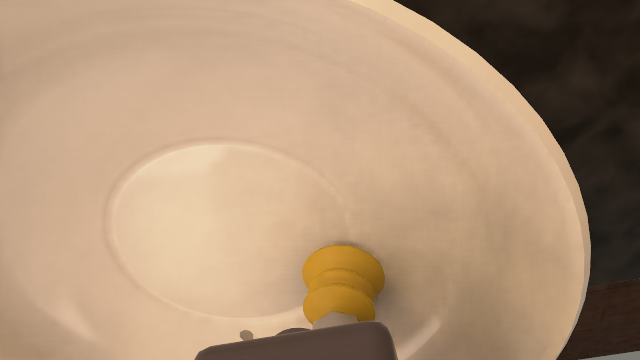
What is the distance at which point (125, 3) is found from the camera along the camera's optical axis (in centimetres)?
6.6

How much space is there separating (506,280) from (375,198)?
0.122 feet

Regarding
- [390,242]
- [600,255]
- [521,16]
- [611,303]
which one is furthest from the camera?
[611,303]

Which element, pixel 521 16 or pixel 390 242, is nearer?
pixel 390 242

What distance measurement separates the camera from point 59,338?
13.0cm

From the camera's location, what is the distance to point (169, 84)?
8.8cm

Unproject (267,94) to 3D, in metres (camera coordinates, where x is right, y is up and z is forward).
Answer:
(-0.011, 0.018, 0.090)

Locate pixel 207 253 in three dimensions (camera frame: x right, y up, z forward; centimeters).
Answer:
(-3.3, -2.1, 12.3)

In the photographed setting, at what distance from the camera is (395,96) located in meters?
0.085

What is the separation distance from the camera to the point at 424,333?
0.131 meters

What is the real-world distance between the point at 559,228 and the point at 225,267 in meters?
0.089

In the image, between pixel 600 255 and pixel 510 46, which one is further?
pixel 600 255

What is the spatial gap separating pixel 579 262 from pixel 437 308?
2.08 inches

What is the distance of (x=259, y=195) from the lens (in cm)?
11.2

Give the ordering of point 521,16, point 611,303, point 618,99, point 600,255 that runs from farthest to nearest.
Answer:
point 611,303 → point 600,255 → point 618,99 → point 521,16

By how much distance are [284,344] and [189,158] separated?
58mm

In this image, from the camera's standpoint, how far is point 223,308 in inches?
5.42

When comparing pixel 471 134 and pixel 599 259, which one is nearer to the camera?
pixel 471 134

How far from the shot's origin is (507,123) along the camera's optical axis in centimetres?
6.4

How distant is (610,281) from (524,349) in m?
0.413

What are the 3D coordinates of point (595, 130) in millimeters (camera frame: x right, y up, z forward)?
(215, 39, 331)

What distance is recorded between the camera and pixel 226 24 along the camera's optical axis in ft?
0.249

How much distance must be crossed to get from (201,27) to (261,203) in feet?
0.164
